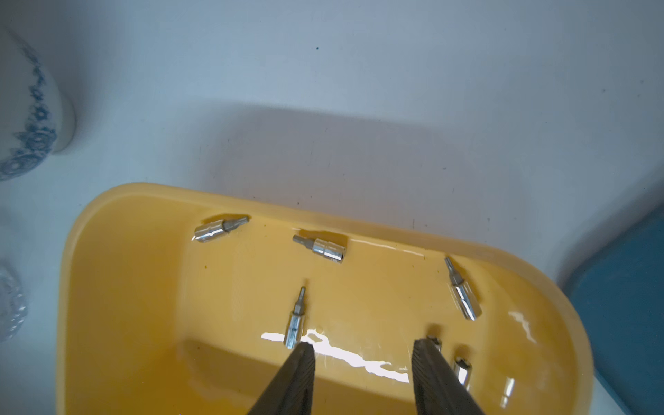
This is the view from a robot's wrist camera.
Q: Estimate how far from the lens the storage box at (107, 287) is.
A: ~140 mm
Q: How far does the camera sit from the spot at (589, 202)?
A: ~147 mm
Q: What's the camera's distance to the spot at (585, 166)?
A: ~147 mm
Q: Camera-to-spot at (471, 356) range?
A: ~156 mm
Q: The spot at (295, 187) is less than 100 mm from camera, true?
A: No
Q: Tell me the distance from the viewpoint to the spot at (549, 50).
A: ~147 mm
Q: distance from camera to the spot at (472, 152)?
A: ~155 mm
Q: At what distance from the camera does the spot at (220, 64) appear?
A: ~172 mm
